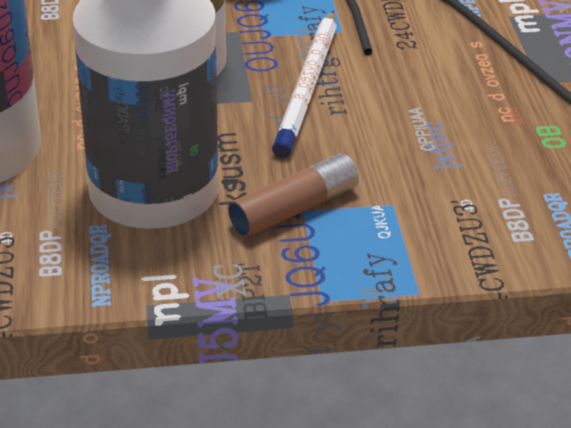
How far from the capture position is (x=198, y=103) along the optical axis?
0.642 metres

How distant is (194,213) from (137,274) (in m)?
0.047

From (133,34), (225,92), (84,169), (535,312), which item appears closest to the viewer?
(133,34)

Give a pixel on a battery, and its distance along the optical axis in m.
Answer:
(293,194), 0.670 m

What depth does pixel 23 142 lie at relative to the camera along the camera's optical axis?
0.699 m

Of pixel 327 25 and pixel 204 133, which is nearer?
pixel 204 133

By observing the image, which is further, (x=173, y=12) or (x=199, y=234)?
(x=199, y=234)

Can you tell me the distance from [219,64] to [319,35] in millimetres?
60

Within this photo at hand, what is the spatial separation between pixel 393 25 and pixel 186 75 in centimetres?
22.2

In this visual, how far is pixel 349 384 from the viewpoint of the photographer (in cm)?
178.5

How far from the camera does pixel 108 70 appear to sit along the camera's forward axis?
621mm

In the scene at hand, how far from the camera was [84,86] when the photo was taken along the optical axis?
0.640 m

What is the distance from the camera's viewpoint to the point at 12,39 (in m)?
0.663

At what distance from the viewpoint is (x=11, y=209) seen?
2.241ft

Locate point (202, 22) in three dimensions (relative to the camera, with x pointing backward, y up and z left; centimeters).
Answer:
(-62.5, 8.4, 3.6)

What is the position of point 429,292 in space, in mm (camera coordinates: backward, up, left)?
(-643, -35, -65)

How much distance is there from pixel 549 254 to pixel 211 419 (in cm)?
111.8

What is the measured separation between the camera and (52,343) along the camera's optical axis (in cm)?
62.5
